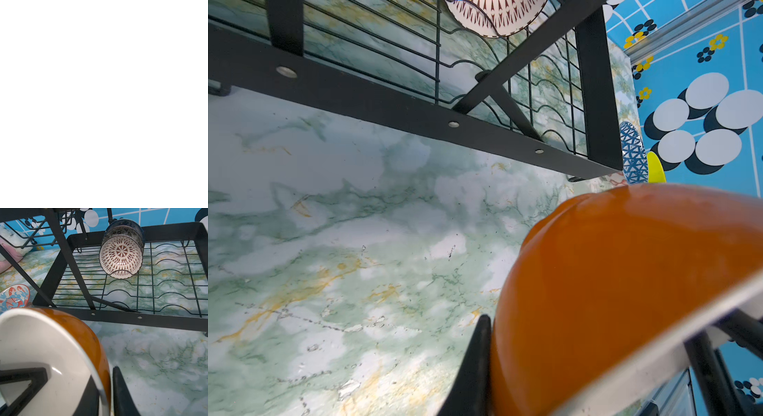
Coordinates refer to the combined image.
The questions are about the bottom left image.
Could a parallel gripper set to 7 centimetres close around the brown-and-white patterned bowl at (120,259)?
Nope

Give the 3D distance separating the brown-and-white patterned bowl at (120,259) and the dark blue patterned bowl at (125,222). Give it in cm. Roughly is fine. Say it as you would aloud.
Eight centimetres

